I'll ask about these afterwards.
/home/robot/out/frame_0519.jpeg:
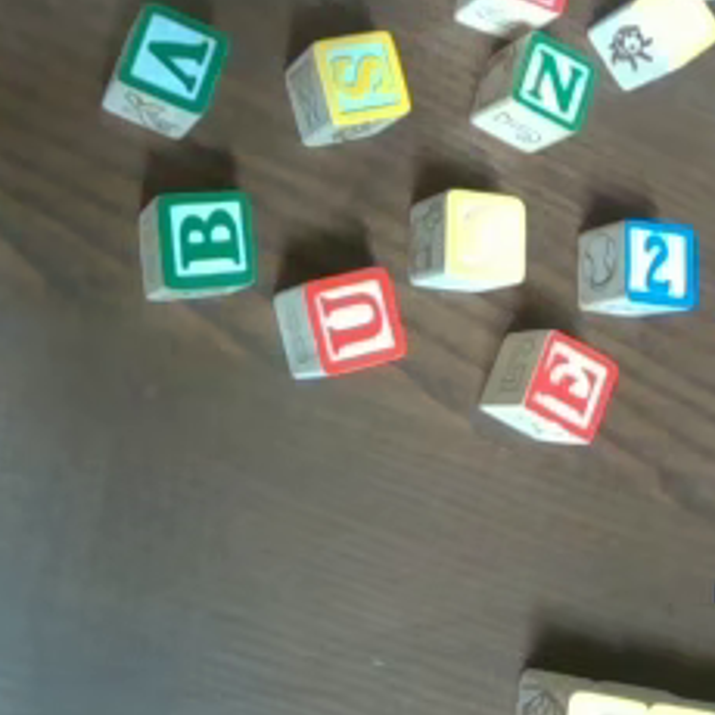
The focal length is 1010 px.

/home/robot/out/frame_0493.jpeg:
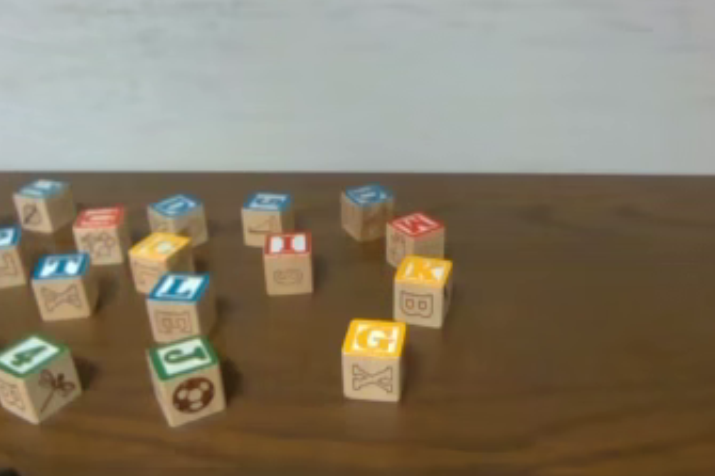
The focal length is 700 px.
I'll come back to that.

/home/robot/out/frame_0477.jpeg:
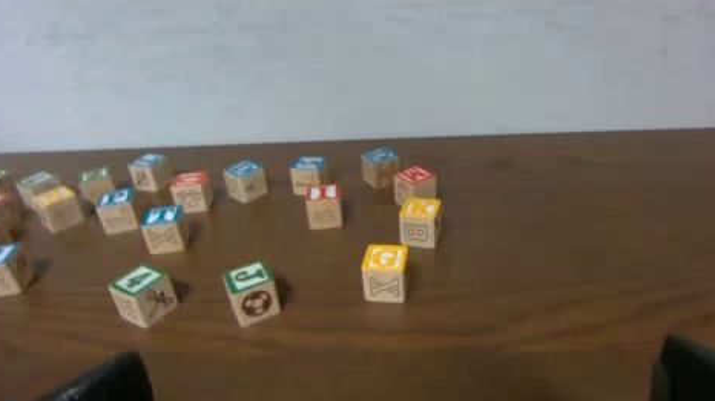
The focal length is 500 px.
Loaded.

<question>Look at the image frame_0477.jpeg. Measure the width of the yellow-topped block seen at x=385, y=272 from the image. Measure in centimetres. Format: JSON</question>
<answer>{"value_cm": 3.3}</answer>
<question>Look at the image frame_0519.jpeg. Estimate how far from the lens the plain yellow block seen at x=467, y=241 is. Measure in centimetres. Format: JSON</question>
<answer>{"value_cm": 34.2}</answer>
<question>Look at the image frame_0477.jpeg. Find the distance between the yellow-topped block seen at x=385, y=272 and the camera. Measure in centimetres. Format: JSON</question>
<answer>{"value_cm": 34.9}</answer>
